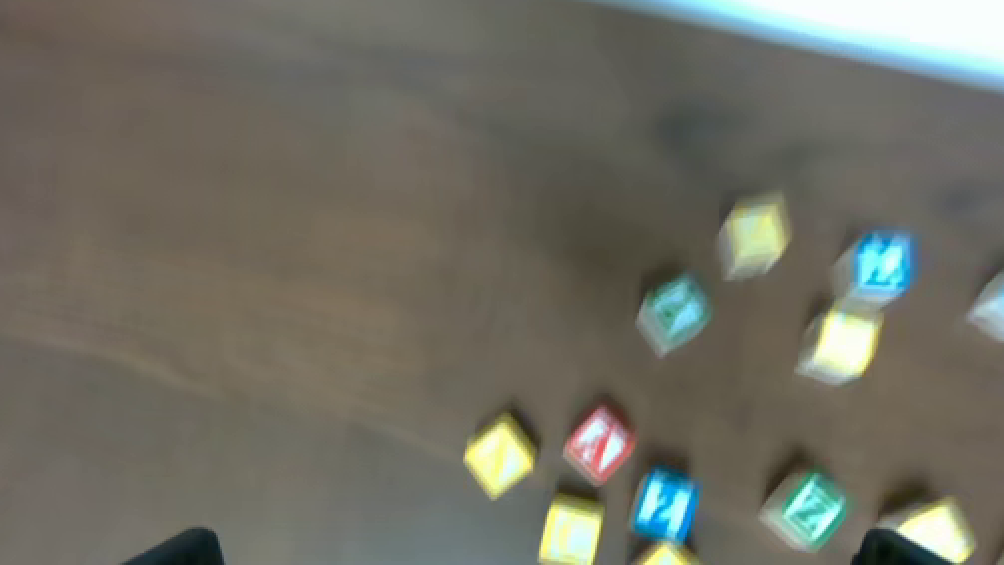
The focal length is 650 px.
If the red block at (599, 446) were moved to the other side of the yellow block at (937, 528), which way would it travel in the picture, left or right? right
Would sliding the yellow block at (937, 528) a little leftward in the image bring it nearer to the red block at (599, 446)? yes
